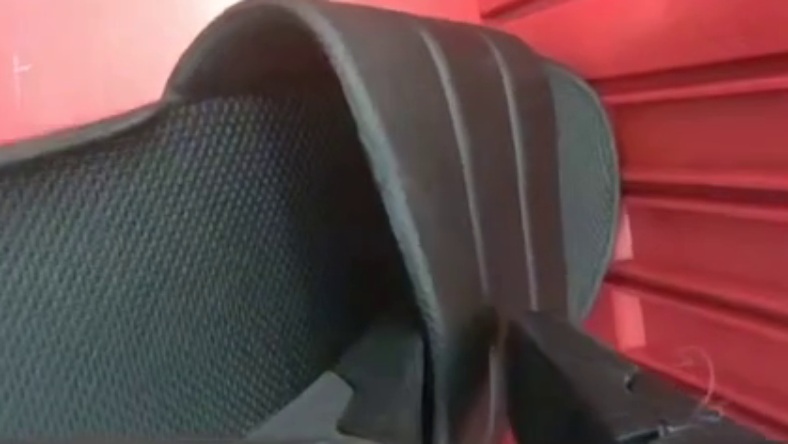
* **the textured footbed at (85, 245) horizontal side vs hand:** left
